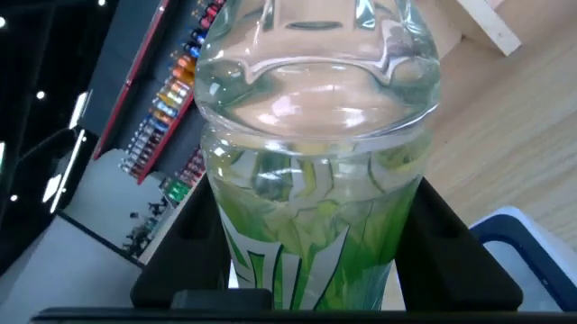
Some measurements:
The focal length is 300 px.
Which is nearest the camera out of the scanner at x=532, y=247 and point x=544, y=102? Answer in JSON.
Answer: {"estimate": "scanner at x=532, y=247"}
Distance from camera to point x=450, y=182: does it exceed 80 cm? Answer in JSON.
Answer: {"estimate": false}
